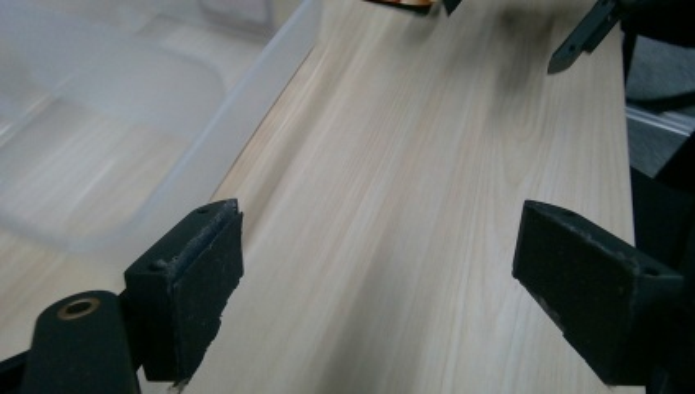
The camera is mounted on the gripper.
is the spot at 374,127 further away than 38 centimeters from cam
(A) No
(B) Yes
A

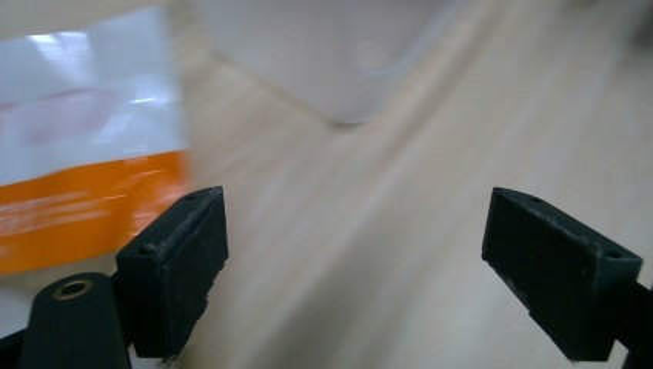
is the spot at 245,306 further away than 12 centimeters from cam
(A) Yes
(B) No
A

